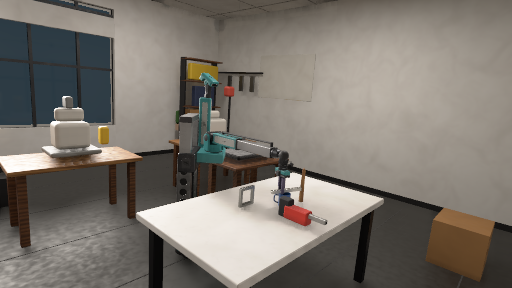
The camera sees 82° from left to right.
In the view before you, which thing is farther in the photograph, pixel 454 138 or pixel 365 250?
pixel 454 138

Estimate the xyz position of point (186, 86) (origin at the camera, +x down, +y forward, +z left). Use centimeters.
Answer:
(-136.2, 695.9, 164.6)

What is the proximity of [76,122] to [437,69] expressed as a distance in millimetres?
4721

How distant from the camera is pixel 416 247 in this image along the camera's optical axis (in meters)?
3.25

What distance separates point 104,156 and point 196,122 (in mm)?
1228

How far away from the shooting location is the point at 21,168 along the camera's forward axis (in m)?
2.64

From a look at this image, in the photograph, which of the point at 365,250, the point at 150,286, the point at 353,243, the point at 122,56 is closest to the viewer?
the point at 150,286

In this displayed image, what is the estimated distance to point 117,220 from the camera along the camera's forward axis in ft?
11.09

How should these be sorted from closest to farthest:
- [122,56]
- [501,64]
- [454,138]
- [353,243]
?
1. [353,243]
2. [501,64]
3. [454,138]
4. [122,56]

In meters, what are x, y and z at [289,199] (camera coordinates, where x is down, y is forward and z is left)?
(0.364, 1.927, -0.220)

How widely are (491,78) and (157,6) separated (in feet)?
19.57

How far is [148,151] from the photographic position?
6.54m

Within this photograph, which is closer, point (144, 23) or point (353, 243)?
point (353, 243)

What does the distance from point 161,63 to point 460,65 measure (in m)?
5.46

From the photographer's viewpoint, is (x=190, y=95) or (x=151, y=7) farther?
(x=190, y=95)

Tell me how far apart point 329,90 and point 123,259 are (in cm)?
428.6

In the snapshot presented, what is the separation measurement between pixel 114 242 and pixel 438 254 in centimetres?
320.9

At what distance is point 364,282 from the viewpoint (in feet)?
8.42

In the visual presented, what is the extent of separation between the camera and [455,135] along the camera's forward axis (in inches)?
163.54

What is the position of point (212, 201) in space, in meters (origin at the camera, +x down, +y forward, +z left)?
(0.419, 2.142, 0.317)

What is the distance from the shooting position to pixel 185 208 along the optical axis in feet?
6.51

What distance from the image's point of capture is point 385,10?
4.65 metres

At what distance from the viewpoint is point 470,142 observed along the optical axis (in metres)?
4.04
